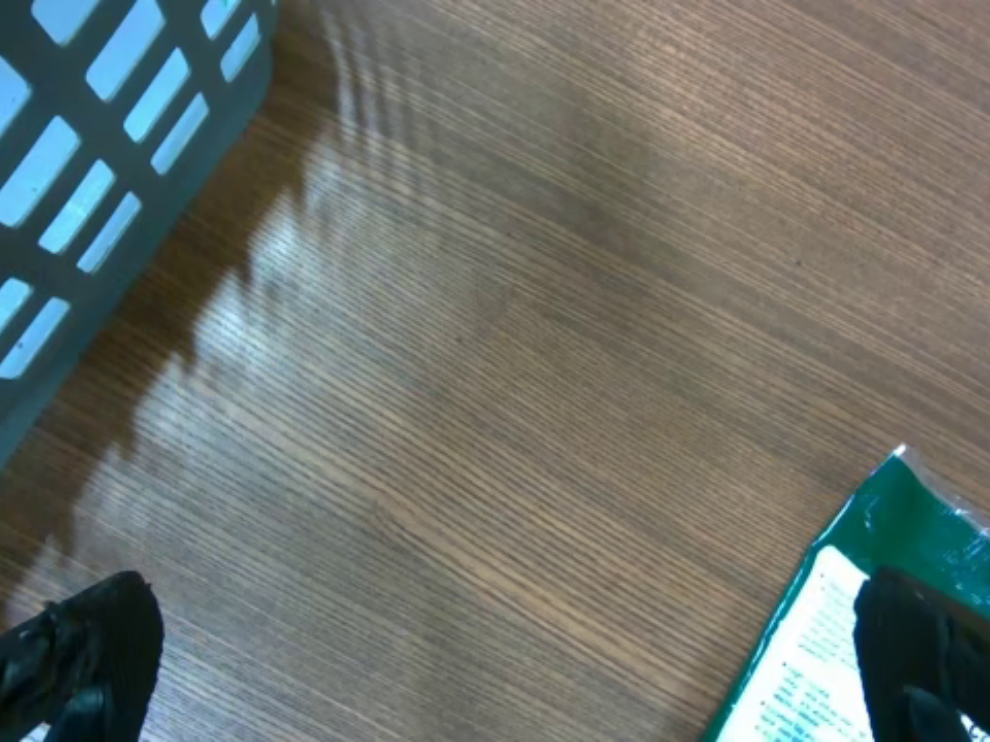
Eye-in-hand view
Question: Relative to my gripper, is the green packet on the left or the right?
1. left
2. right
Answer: 2. right

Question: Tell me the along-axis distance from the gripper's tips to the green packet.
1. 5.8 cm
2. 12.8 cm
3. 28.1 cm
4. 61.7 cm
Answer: 2. 12.8 cm

